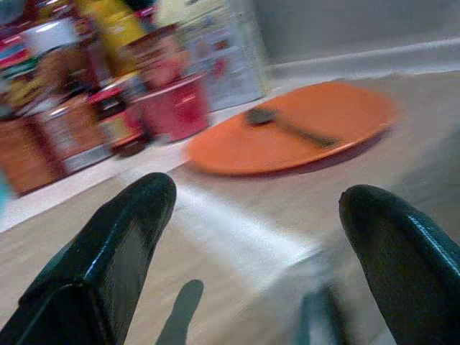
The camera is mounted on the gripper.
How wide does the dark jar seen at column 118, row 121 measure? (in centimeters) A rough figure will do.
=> About 6cm across.
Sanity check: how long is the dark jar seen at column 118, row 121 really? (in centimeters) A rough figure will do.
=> Roughly 10cm.
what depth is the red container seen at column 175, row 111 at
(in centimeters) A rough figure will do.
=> I'd estimate 43cm.
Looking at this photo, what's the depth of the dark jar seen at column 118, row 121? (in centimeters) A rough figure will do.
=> I'd estimate 44cm.
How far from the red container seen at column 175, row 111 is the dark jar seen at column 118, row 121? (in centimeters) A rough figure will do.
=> 9cm or so.
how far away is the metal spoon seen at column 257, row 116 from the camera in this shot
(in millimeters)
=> Estimated at 390mm.
